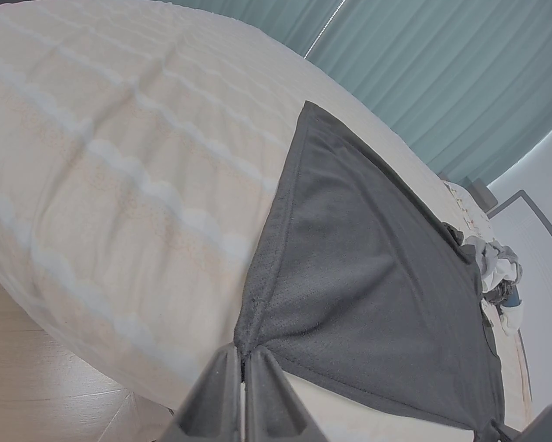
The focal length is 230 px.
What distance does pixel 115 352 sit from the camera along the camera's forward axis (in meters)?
0.100

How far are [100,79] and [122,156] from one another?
0.110 metres

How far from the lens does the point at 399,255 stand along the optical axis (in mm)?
271

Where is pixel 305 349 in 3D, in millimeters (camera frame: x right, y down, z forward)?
(20, 78, 128)

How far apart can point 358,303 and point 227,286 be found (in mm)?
117

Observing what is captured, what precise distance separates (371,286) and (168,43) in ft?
1.396

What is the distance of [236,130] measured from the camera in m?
0.223

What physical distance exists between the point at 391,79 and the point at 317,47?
1.776 ft

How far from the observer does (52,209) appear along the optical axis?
8.7 cm

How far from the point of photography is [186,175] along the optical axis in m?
0.150

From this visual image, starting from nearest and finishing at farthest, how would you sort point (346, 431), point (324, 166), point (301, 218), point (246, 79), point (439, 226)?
point (346, 431), point (301, 218), point (324, 166), point (246, 79), point (439, 226)

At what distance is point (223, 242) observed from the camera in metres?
0.137

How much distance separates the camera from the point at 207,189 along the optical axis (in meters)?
0.154

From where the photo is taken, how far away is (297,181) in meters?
0.217

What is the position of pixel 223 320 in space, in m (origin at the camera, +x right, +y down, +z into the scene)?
(-0.027, 0.053, 0.111)

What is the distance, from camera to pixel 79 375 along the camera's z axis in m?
0.277

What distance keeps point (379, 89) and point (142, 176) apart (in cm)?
175.5

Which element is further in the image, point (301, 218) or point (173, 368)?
point (301, 218)

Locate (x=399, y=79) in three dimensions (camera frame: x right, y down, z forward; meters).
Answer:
(0.864, -0.958, 1.326)

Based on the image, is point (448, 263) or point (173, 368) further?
point (448, 263)

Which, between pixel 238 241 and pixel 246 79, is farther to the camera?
pixel 246 79

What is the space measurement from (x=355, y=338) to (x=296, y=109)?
0.359m

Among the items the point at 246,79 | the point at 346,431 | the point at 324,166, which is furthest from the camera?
the point at 246,79
